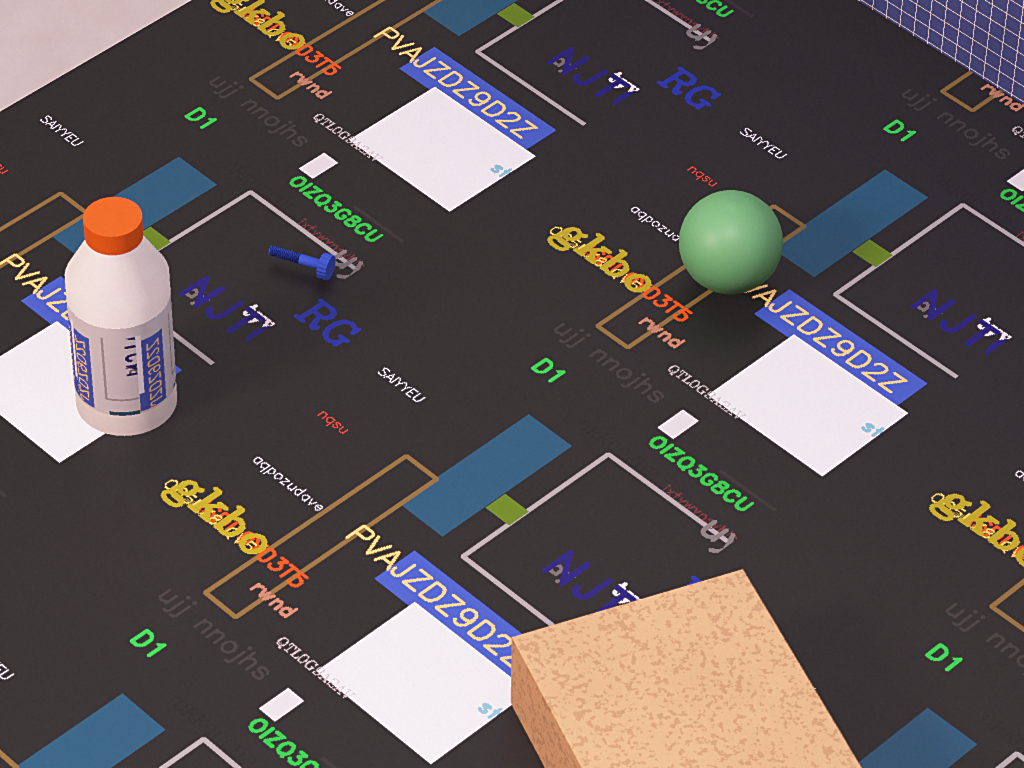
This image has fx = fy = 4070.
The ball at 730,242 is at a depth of 2.19 m.
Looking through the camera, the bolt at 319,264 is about 2.22 m away.
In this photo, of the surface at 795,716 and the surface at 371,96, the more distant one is the surface at 371,96.
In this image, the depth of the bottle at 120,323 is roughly 2.09 m.
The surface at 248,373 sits 2.18 m from the camera.
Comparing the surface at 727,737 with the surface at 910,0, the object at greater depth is the surface at 910,0.
